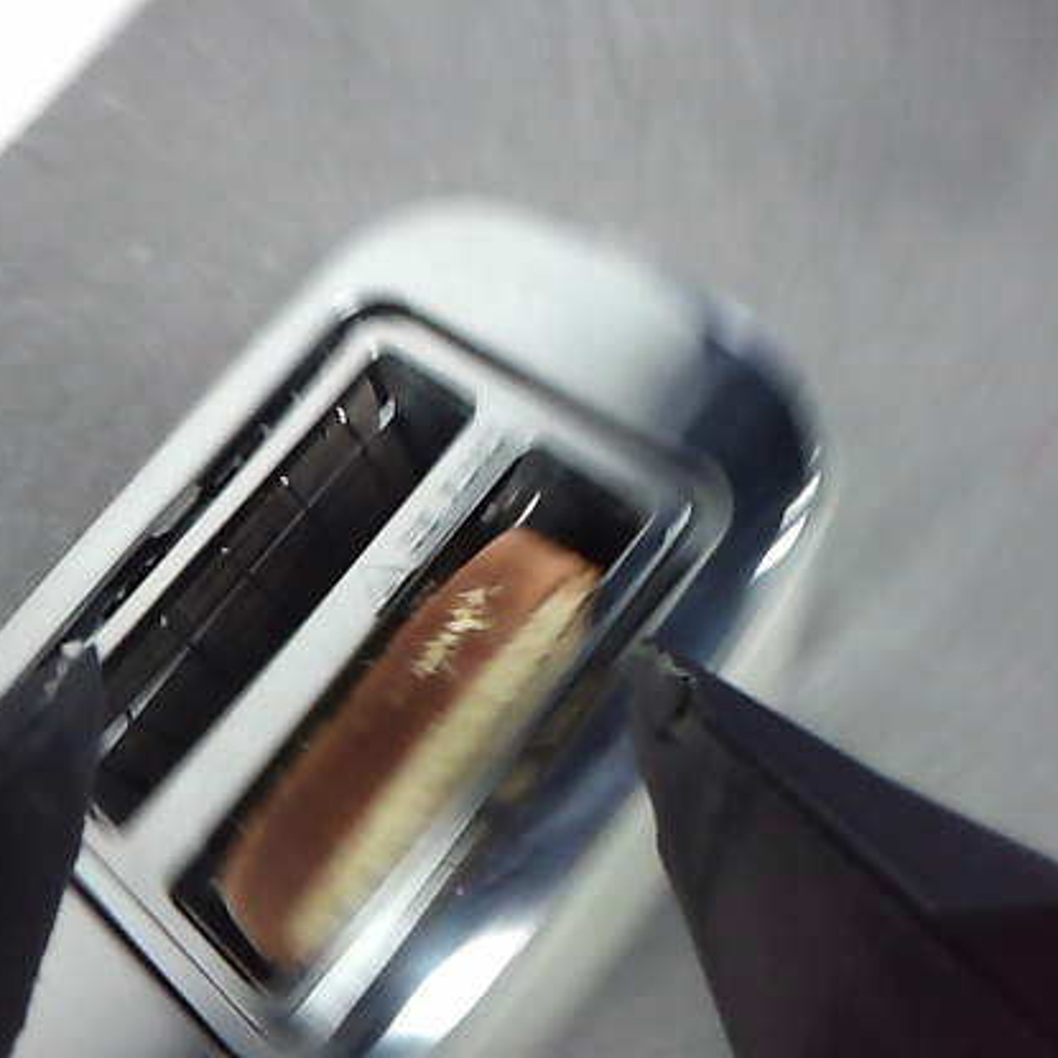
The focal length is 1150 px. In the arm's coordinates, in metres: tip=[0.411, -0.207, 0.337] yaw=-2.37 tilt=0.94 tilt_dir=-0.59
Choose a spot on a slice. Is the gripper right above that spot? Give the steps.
Slice: pixel (414, 738)
Going straight down, the gripper lands at: (558, 902)
Error right in the image ≈ -0.021 m
Error up in the image ≈ 0.027 m
Image right, in the arm's axes = (cos(yaw), sin(yaw)) = (cos(-2.37), sin(-2.37)) = (-0.717, -0.697)
Image up, in the arm's axes = (-sin(yaw), cos(yaw)) = (0.697, -0.717)
Move = error right · image right + error up · image up = -0.021 · (-0.717, -0.697) + 0.027 · (0.697, -0.717) = (0.034, -0.005) m
Goal = tip + move = (0.411, -0.207) + (0.034, -0.005) = (0.445, -0.212) m
Length of the move = √(0.034² + (-0.005)²) = 0.034 m
Lined up (within 0.02 m)? 0.034 ≥ 0.02, so no
